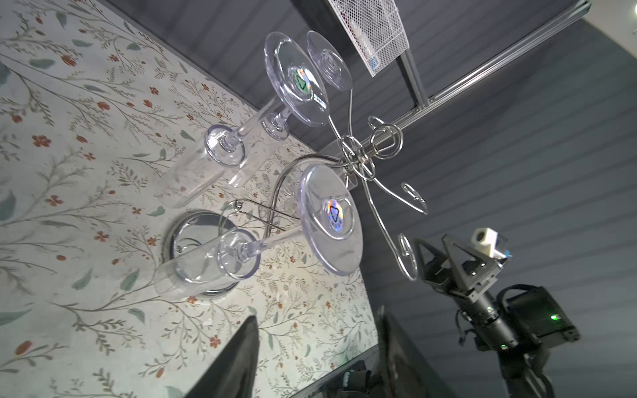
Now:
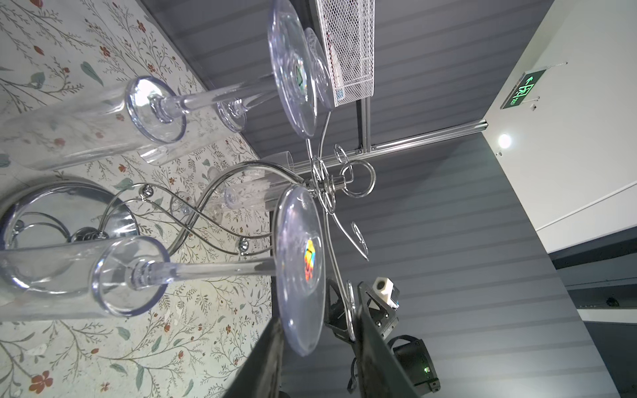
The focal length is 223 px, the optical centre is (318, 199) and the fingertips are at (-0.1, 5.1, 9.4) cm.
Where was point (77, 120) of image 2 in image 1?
[187, 170]
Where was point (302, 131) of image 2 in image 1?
[316, 123]
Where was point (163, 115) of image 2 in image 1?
[228, 147]
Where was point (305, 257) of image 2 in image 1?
[329, 213]
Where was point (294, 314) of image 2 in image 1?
[325, 253]
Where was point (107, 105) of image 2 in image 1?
[199, 154]
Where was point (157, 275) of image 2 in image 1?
[251, 250]
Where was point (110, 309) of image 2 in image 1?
[232, 276]
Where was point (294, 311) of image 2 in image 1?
[324, 252]
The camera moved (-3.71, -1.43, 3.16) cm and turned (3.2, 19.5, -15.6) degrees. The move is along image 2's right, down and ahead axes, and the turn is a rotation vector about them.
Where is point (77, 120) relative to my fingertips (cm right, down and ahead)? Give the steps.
Same point in image 1: (187, 170)
Lens distortion: small
Corrected for the turn = (187, 170) rotated by (-3.2, -19.5, 15.6) degrees = (74, 118)
Shift in x = 74 − 77 = -3 px, too small to triangulate
Estimated depth ≈ 16.2 cm
Right of the camera ≈ -17.6 cm
Down from the camera ≈ -5.4 cm
Offset = (right, down, depth) − fingertips = (-17.6, -5.4, 16.2) − (-0.1, 5.1, 9.4) = (-17.5, -10.5, 6.8) cm
Is that point where the fingertips would close? no
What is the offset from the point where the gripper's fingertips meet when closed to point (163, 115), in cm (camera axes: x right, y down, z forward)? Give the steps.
Same point in image 1: (228, 147)
Lens distortion: small, but non-square pixels can throw off triangulation
Estimated depth ≈ 16.2 cm
Right of the camera ≈ -11.3 cm
Down from the camera ≈ -5.7 cm
Offset = (right, down, depth) − fingertips = (-11.3, -5.7, 16.2) − (-0.1, 5.1, 9.4) = (-11.2, -10.8, 6.8) cm
Is that point where the fingertips would close? no
